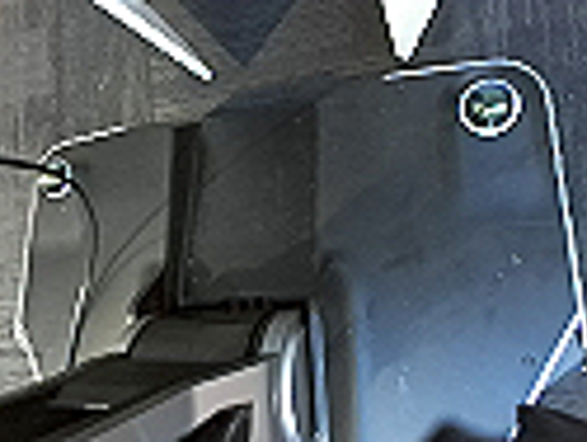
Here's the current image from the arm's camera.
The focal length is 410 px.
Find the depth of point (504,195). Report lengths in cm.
The depth is 37.1 centimetres.
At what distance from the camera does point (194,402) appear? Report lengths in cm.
Depth: 26.0 centimetres.
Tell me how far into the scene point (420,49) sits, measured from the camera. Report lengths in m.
Roughly 0.682 metres.
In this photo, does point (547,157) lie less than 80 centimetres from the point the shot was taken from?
yes
